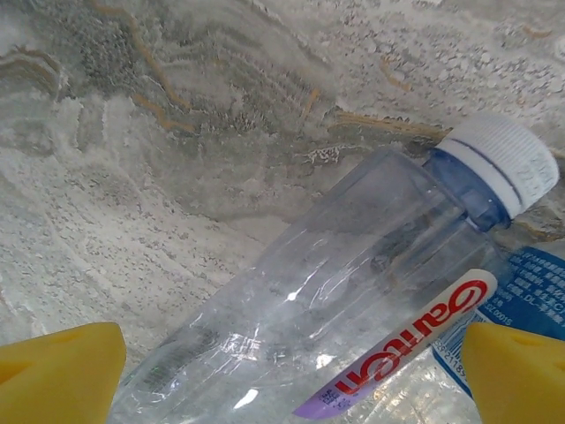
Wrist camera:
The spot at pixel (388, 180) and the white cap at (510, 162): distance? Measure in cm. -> about 4.5 cm
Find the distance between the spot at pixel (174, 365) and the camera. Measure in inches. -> about 6.0 in
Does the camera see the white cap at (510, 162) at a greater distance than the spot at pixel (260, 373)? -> no
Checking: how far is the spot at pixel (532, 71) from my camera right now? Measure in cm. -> about 12.6 cm
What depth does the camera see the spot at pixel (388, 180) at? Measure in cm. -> about 13.2 cm
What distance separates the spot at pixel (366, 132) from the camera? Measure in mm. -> about 134 mm
